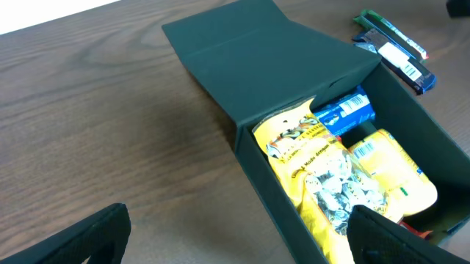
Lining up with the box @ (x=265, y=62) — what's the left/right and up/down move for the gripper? right 0.038 metres, up 0.016 metres
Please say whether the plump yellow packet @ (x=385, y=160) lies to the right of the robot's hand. yes
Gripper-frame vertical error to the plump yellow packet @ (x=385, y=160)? down 0.072 metres
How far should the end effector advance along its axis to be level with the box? 0.255 metres
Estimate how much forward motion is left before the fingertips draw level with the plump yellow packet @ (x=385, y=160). 0.152 metres
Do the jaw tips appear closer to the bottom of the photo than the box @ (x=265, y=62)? yes
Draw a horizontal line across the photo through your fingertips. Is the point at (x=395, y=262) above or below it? below
